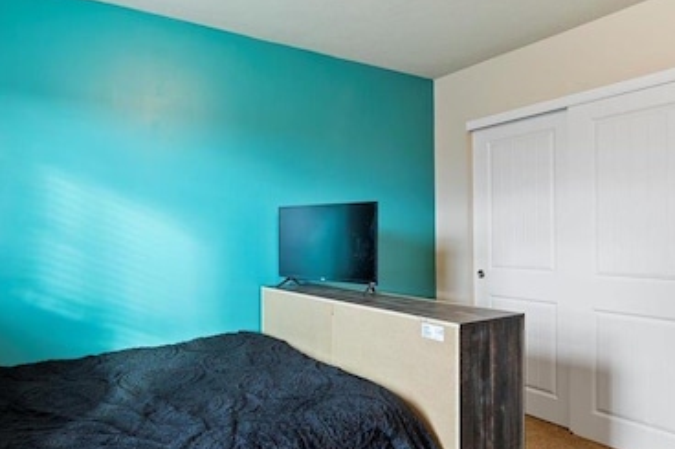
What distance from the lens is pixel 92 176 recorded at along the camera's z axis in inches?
93.4

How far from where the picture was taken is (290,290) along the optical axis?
2.66 metres

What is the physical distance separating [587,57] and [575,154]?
0.56 metres

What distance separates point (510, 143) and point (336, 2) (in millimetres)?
1572

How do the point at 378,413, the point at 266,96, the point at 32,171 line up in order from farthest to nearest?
the point at 266,96, the point at 32,171, the point at 378,413

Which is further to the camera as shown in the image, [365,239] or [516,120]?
[516,120]

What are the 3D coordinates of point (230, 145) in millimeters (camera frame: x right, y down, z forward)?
(-659, -475, 2813)

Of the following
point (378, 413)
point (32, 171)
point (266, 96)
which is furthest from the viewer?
point (266, 96)

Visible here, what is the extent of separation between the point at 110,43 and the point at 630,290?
123 inches

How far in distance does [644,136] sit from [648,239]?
55cm

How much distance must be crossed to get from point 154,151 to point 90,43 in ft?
2.05

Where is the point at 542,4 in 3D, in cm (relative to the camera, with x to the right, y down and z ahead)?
(108, -117, 259)

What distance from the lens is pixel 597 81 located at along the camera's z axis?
280 centimetres

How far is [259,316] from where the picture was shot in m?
2.88

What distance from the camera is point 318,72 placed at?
3205 mm

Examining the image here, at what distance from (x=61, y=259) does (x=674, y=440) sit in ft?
10.8

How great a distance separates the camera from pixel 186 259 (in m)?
2.62

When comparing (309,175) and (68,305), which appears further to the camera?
(309,175)

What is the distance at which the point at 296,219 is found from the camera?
2700 mm

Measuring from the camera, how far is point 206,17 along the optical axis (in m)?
2.63

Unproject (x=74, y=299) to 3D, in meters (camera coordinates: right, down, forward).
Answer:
(-1.35, 0.38, 2.31)

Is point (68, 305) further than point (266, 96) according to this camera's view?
No

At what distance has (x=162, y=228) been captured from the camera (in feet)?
8.38
